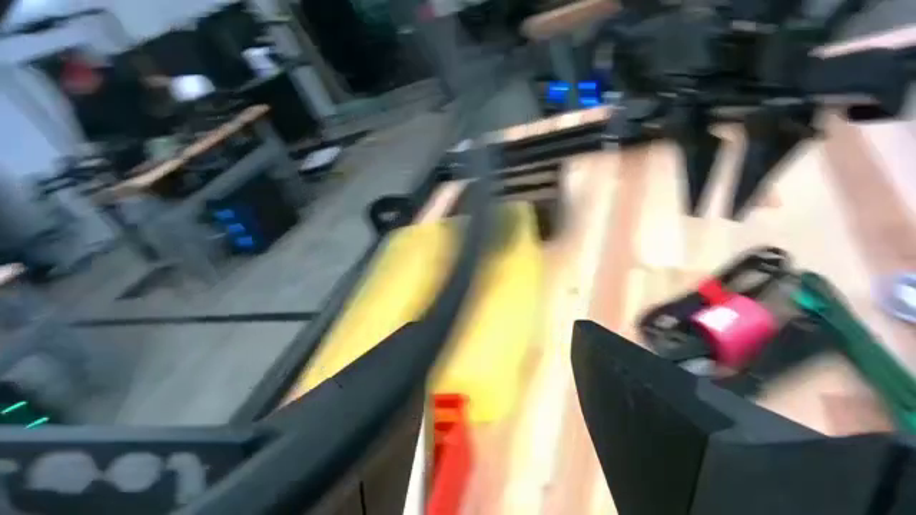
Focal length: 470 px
More than 8.8 centimetres wide: is that true of the red-pink plug seen at column 736, row 322? (yes/no)
No
What's the depth of the red-pink plug seen at column 736, row 322 in this frame? Round it. Spell it out.
Thirty-three centimetres
